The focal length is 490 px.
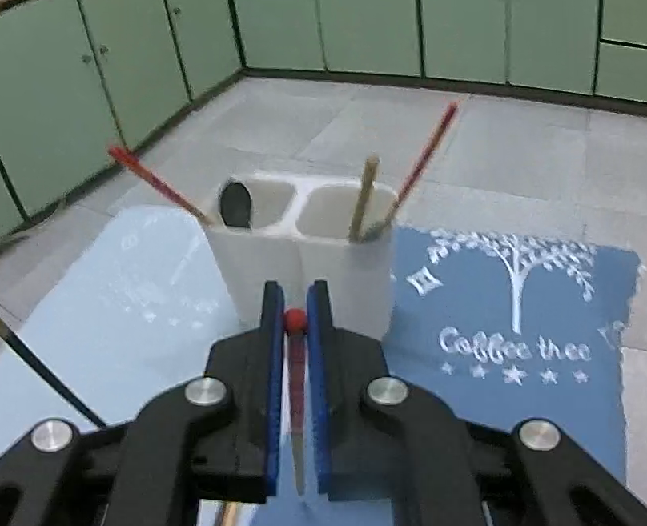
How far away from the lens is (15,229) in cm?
144.4

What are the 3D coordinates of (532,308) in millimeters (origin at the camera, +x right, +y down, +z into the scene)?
(189, 47, 419)

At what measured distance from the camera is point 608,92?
160.1 centimetres

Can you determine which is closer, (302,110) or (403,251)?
(403,251)

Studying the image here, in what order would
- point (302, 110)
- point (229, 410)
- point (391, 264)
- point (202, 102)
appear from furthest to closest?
point (202, 102) → point (302, 110) → point (391, 264) → point (229, 410)

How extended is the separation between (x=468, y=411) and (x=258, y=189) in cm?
25.1

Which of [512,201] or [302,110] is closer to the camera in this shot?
[512,201]

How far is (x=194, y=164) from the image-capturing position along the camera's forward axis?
1.734 m

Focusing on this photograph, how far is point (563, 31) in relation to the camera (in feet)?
5.032

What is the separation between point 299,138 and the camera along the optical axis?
1776 millimetres

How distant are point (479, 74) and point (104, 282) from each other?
1.758 metres

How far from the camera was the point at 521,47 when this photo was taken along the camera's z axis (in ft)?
5.445

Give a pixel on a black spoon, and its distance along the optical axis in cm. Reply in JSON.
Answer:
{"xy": [235, 206], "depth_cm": 41.2}

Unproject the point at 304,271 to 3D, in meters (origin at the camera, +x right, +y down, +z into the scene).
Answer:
(-0.014, 0.007, 0.374)

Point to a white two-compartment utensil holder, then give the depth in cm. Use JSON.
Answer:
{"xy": [301, 250], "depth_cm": 35.7}

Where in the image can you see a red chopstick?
[297,407]

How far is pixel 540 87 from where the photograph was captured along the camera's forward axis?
5.688 feet

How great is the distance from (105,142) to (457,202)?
1261mm

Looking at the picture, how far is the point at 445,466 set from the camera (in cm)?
6.5

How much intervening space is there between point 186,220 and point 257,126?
1.414 metres
